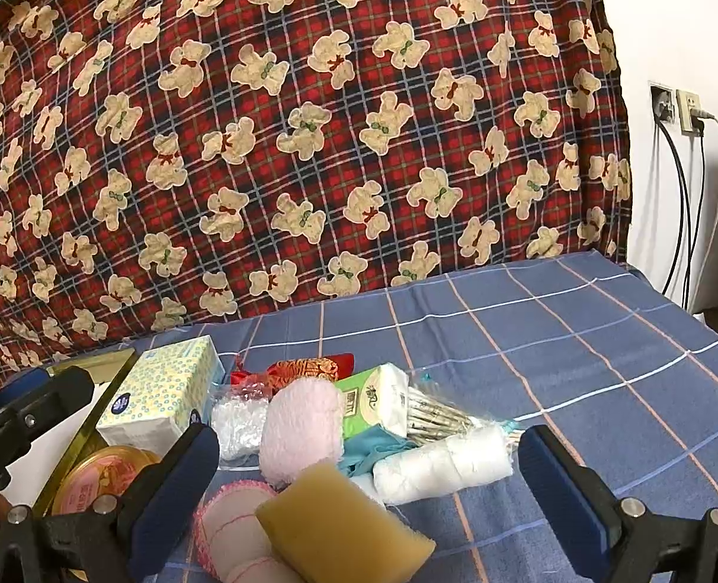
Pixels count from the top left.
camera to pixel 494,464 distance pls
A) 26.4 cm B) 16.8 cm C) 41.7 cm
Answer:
B) 16.8 cm
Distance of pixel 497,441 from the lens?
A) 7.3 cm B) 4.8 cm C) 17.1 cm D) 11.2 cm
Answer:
C) 17.1 cm
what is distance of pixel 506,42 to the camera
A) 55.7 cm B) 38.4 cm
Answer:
B) 38.4 cm
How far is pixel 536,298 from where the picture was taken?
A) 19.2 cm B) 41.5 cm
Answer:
B) 41.5 cm
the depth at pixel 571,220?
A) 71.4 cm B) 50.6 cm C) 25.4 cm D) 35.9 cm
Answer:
B) 50.6 cm
